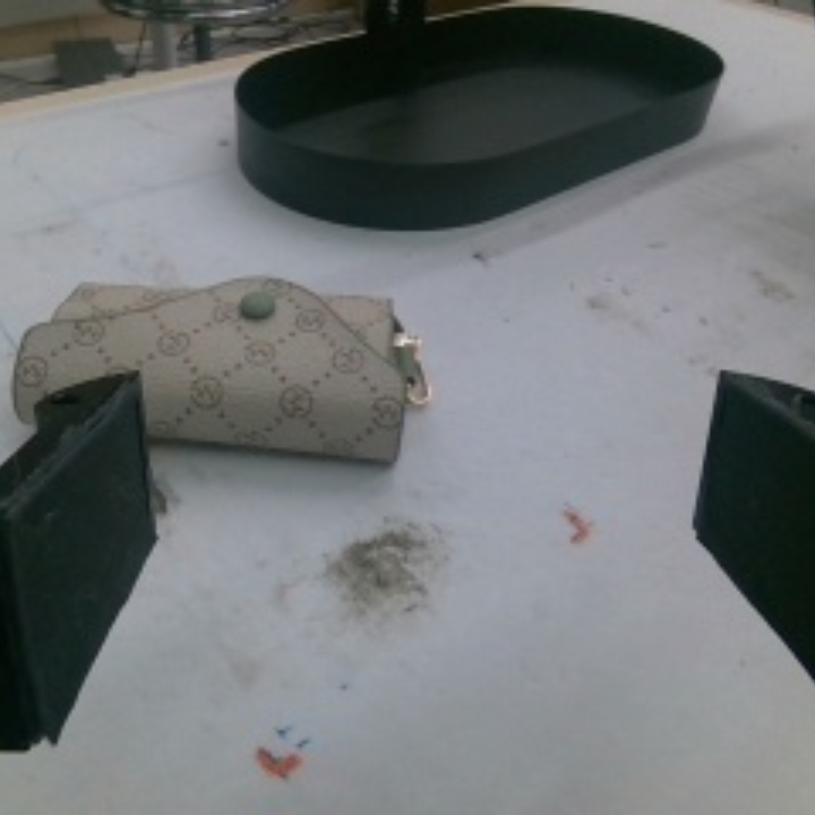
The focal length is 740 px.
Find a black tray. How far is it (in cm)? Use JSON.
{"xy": [415, 130], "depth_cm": 39.1}
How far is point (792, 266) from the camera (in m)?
0.31
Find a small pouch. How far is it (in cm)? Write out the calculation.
Position in the image: (276, 365)
Edge pixels: (24, 341), (423, 379)
Size in the image = √((423 - 24)² + (379 - 341)²) = 401 px
Physical size ≈ 11.8 cm
Depth = focal length · physical size / size in the image = 740 · 11.8 / 401 = 21.8 cm
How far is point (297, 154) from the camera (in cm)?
30.4
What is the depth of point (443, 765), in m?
0.15
